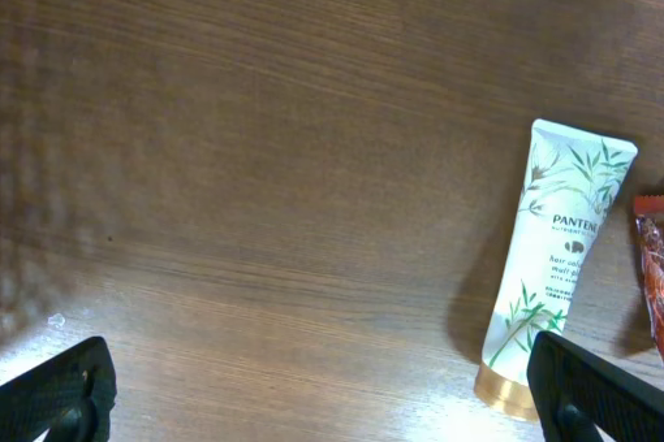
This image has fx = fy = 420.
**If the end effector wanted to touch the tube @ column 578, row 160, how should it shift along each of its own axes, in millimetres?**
It's 180 mm right, 28 mm down and 212 mm forward in the gripper's frame.

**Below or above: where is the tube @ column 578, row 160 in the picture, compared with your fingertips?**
In the picture, the tube @ column 578, row 160 is above the fingertips.

